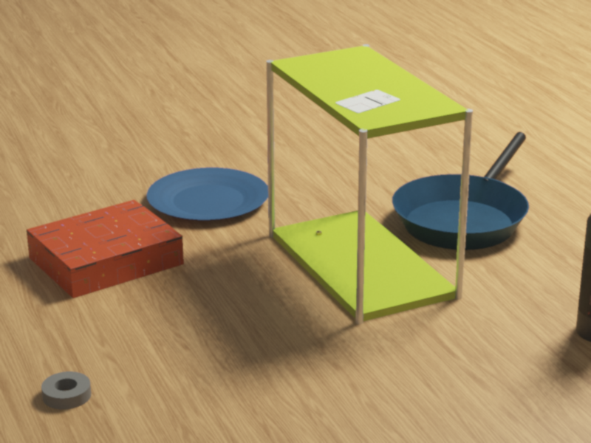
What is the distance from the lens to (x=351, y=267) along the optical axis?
7.404 feet

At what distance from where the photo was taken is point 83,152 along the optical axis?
8.928 feet

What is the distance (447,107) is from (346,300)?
345 mm

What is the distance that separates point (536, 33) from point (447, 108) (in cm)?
138.8

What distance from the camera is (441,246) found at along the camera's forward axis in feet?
7.702

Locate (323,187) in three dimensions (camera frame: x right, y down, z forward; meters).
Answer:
(0.053, -0.063, 2.569)

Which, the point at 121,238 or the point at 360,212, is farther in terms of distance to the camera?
the point at 121,238

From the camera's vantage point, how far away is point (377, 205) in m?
2.500

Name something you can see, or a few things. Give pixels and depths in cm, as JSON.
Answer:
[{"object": "box", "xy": [104, 247], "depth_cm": 223.5}, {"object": "pan", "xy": [486, 207], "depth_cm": 248.1}]

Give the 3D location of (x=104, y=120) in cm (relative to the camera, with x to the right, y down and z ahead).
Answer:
(-39.9, -21.1, 287.0)

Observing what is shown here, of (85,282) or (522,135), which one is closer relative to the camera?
(85,282)

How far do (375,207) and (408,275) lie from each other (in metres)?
0.286

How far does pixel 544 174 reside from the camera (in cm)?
261.9

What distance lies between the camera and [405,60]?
319.2 centimetres

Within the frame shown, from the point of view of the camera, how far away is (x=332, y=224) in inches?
94.51

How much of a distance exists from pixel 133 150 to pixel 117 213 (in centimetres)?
40.2

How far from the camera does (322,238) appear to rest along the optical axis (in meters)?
2.350
